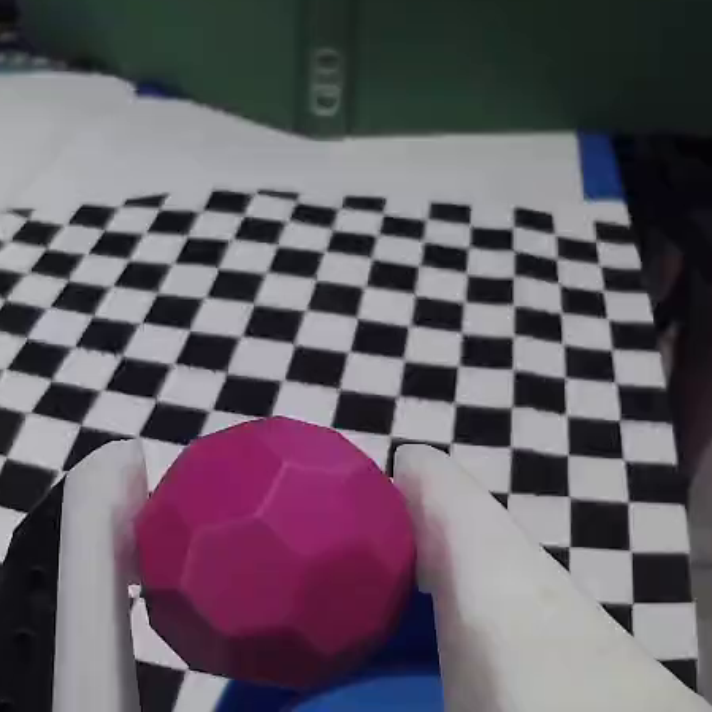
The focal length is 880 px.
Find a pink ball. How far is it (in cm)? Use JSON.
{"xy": [276, 546], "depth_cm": 9.4}
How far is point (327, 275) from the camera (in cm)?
35.5
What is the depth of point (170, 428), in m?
0.28
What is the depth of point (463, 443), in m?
0.28
